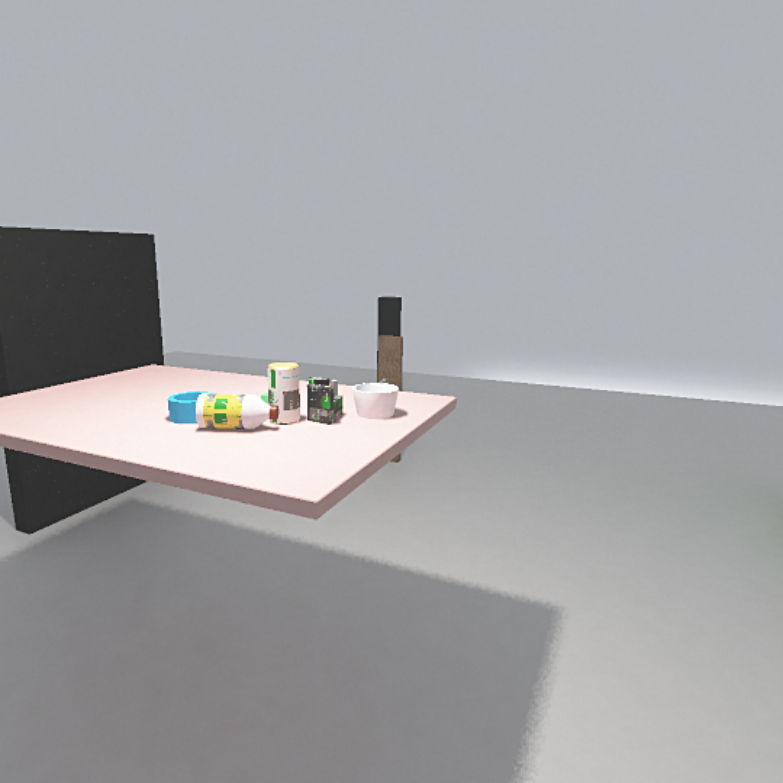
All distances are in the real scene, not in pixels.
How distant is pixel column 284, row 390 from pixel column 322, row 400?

0.08 m.

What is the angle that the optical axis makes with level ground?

13°.

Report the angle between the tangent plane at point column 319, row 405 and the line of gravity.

0°.

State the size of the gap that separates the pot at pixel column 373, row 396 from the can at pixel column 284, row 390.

0.12 m.

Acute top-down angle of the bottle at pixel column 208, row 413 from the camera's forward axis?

89°.

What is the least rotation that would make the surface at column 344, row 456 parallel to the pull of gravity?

90°.

